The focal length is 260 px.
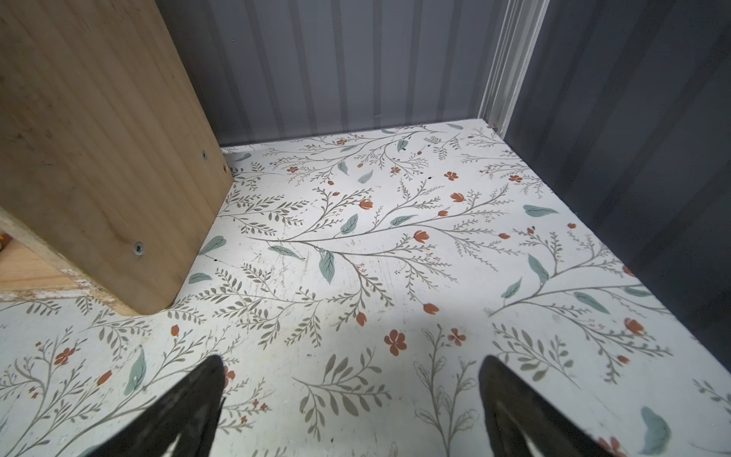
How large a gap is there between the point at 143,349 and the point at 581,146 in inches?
19.01

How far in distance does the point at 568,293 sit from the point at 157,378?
1.066 ft

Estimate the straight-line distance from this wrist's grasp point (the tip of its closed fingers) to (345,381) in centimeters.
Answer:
10.0

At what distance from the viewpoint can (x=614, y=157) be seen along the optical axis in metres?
0.267

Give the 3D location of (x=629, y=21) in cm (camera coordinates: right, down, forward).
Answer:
(26.4, -17.7, 24.3)

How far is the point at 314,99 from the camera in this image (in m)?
0.424

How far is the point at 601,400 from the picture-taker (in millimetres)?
160

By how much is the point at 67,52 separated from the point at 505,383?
0.878ft

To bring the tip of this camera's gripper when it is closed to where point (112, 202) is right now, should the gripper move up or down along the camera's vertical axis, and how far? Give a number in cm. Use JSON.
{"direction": "up", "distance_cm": 6.3}

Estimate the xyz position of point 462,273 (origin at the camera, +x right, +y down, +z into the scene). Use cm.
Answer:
(9.8, 4.3, 22.9)

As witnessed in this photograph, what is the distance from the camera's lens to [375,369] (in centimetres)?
18.2

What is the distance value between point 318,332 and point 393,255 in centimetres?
9.6

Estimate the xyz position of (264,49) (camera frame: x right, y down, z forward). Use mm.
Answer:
(-127, -235, 373)

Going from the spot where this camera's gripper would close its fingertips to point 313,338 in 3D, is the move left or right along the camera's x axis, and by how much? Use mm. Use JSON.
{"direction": "left", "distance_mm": 29}

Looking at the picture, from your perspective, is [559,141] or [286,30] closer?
[559,141]

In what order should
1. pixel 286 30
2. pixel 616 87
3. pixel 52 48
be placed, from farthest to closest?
1. pixel 286 30
2. pixel 616 87
3. pixel 52 48

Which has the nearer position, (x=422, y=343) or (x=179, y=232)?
(x=422, y=343)

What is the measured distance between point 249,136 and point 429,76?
32.0 centimetres

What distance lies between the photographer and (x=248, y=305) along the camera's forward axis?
0.731 feet

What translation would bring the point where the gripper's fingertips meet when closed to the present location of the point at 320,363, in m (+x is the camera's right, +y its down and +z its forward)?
(-0.022, 0.046, 0.093)

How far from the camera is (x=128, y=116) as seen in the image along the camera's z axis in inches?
7.46

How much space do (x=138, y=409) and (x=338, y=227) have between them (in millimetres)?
203

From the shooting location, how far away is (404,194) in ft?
1.015

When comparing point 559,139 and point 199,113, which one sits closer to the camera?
point 199,113

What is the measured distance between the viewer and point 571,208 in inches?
12.76

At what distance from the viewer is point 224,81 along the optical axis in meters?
0.395

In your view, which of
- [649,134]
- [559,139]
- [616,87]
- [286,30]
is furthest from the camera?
[286,30]
